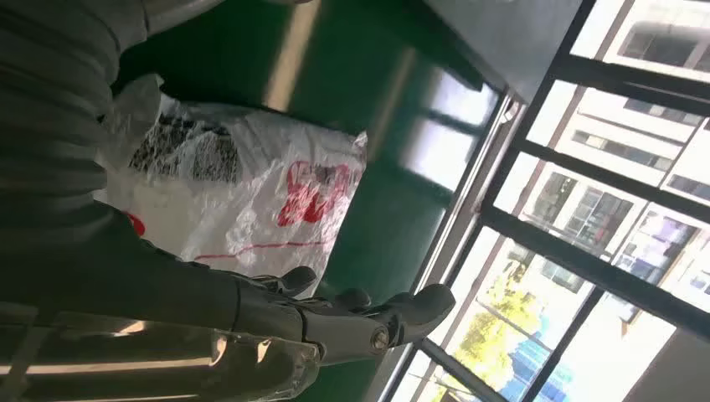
Estimate how far from the lens the spot at pixel 206,21 is. A rough figure will do.
10 in.
Distance from the spot at pixel 206,21 to the spot at pixel 493,135? A rough figure will do.
25 in.
Tell me the distance from the viewpoint to the spot at pixel 493,135. A rough figure will do.
30 in.
